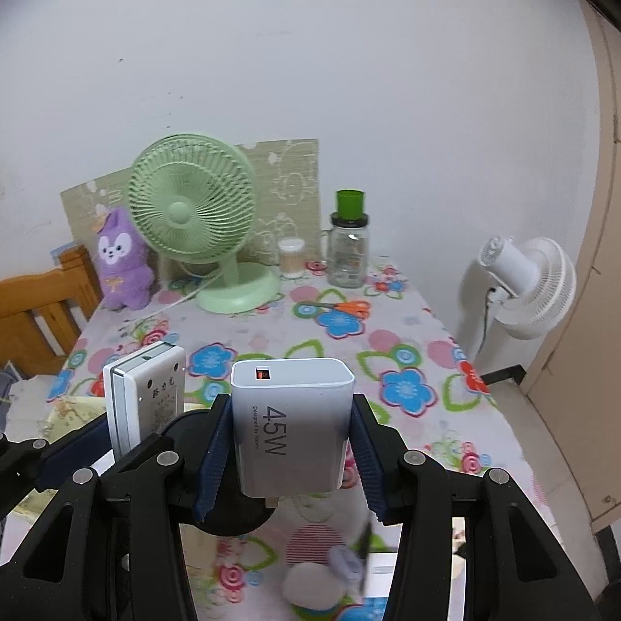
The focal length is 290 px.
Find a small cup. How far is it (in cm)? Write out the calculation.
Location: (292, 258)
Edge pixels: (291, 237), (293, 278)
Span in pixels = sqrt((293 - 291)^2 + (278 - 237)^2) = 41 px
Physical span: about 8.7 cm
Depth = focal length * physical span / span in pixels = 290 * 8.7 / 41 = 61.5 cm
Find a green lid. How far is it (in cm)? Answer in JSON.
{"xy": [350, 205], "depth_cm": 48.1}
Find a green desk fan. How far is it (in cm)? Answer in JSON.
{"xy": [198, 225], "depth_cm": 38.8}
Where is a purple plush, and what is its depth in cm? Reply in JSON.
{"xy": [121, 261], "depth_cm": 51.9}
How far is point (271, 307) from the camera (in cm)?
54.0
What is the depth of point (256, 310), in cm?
53.7
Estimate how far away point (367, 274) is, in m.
0.616
